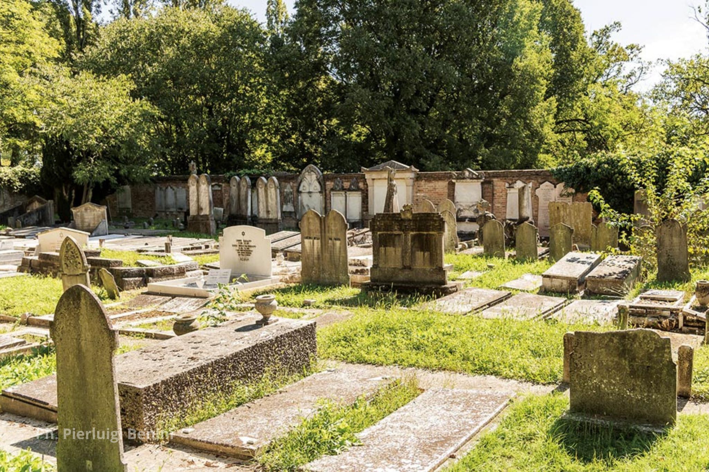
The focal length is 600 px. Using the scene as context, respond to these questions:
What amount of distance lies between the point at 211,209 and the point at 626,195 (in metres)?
14.8

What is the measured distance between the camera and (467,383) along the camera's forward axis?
18.8 feet

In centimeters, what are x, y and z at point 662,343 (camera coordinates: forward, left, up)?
(421, -218, -76)

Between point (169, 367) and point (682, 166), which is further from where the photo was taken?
point (682, 166)

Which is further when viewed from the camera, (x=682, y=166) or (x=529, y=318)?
(x=682, y=166)

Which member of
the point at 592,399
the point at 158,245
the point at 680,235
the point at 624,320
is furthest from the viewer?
the point at 158,245

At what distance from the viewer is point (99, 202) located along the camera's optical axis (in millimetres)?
27922

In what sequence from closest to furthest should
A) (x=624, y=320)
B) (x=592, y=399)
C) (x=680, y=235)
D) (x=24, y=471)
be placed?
(x=24, y=471)
(x=592, y=399)
(x=624, y=320)
(x=680, y=235)

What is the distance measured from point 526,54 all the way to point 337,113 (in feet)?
30.9

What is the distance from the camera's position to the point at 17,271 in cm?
1331

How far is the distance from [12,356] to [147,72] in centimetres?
2541

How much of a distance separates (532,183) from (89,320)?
18269mm

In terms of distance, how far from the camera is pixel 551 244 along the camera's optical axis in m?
13.4

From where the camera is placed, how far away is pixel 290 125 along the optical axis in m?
30.4

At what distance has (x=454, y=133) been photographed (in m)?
27.6

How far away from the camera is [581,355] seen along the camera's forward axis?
4488 mm

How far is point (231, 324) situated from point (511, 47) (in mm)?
25525

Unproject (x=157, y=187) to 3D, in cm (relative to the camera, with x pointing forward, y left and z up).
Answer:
(2808, 930, 229)

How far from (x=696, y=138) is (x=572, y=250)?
5.95 metres

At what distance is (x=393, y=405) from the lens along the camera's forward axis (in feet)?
16.4

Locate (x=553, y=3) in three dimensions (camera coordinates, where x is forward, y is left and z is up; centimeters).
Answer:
(3406, -1140, 1331)

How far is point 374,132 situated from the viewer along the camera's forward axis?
28078mm
